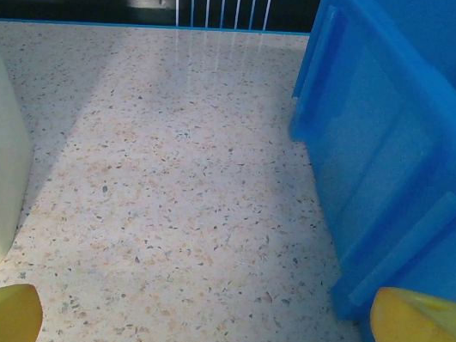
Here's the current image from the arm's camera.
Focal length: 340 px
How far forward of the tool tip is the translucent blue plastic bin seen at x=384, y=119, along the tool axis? 7.4 centimeters
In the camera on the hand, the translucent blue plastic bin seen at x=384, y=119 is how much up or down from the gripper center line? 3.2 centimeters up
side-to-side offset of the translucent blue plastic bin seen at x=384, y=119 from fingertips 7.7 centimeters to the right
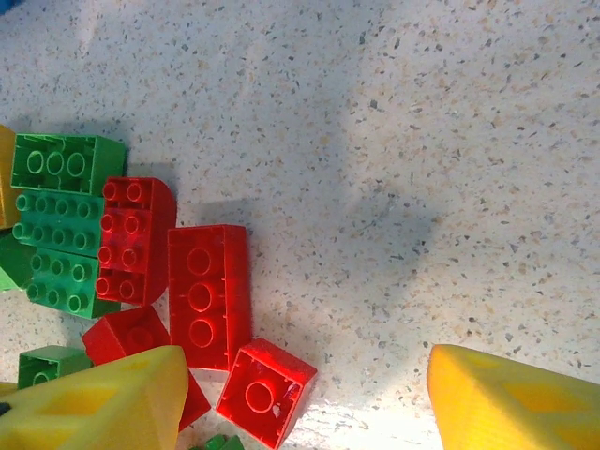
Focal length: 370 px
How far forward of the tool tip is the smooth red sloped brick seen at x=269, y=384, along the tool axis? 3.9 centimeters
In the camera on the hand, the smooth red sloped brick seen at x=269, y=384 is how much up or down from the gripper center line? 5.3 centimeters down
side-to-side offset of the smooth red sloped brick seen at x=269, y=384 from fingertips 1.5 centimeters to the left
